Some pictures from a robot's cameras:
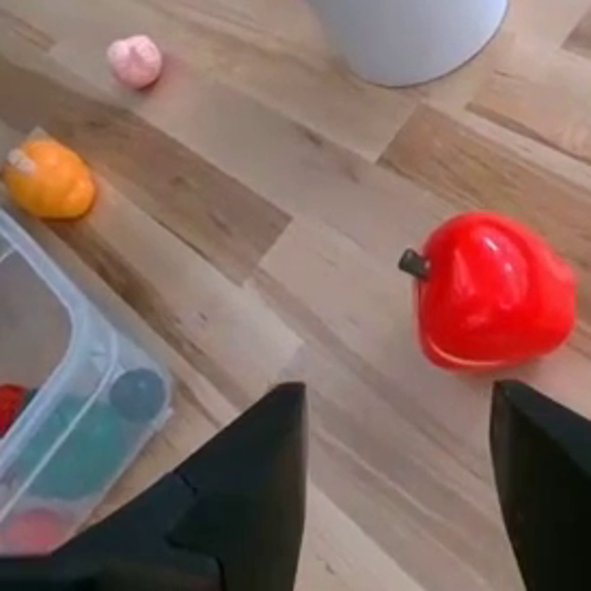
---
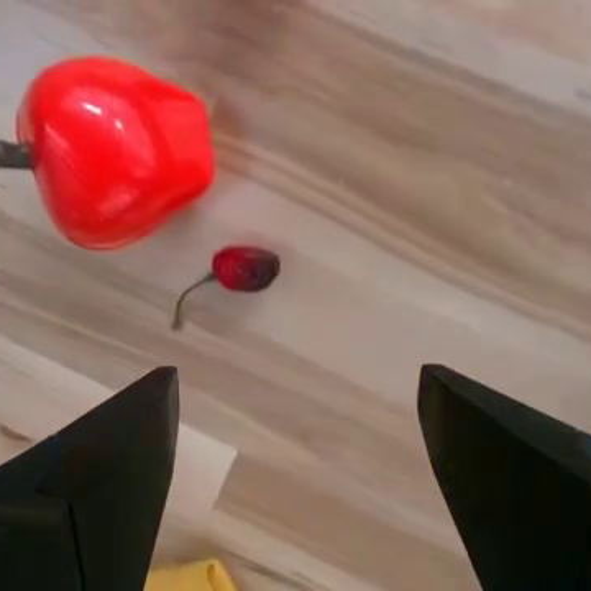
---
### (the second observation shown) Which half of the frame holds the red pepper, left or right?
Left

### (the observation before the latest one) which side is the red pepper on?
Right

